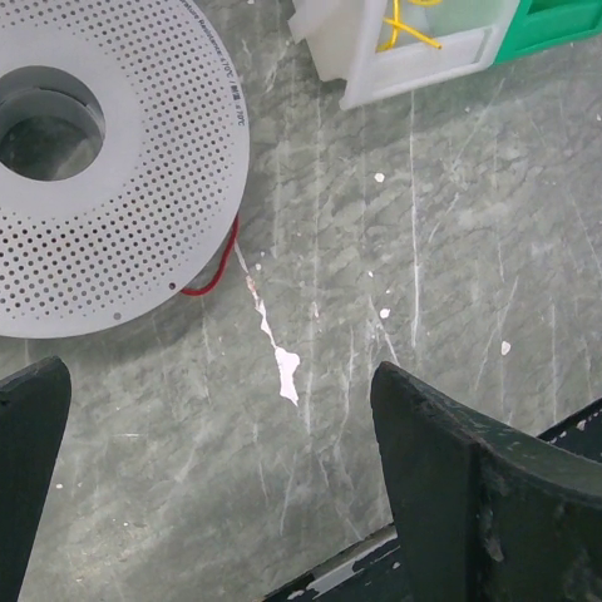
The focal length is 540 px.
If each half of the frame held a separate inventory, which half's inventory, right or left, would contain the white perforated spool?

left

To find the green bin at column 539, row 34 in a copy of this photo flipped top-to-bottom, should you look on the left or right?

right

